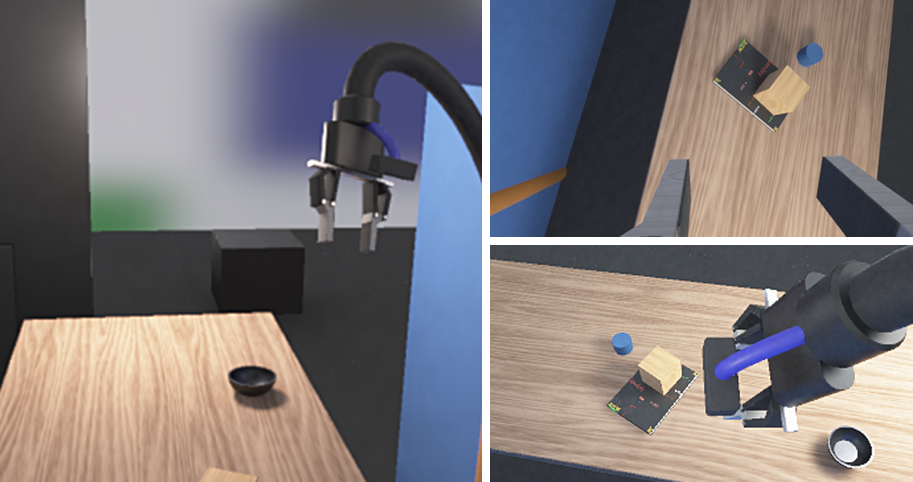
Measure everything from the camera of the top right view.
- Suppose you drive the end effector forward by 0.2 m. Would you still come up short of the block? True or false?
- true
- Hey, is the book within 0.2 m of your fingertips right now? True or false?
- false
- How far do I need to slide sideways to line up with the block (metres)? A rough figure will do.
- 0.12 m to the right
